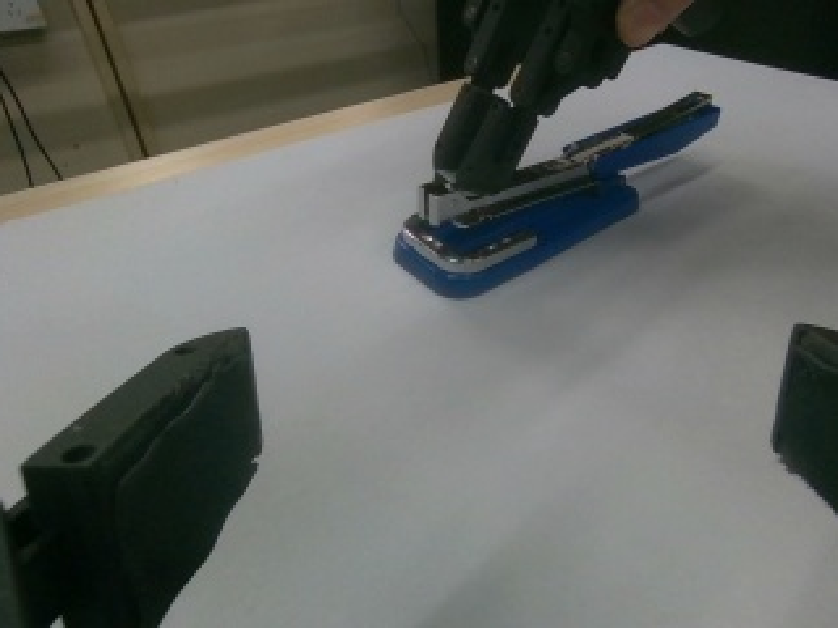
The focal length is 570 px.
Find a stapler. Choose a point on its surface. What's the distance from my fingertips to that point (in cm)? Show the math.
Where the fingertips would meet: pixel (507, 352), depth: about 11.4 cm
Stapler: pixel (501, 215), depth: about 26.3 cm
Forward = object depth - fingertip depth = 26.3 - 11.4 = 14.9 cm
Right of the fingertips: about 1.0 cm
Down from the fingertips: about -5.3 cm
Total distance = sqrt(forward^2 + right^2 + down^2) = sqrt(14.9^2 + 1.0^2 + (-5.3)^2) = 15.8 cm
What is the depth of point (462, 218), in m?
0.253
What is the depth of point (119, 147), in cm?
129.7
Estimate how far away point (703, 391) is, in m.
0.206
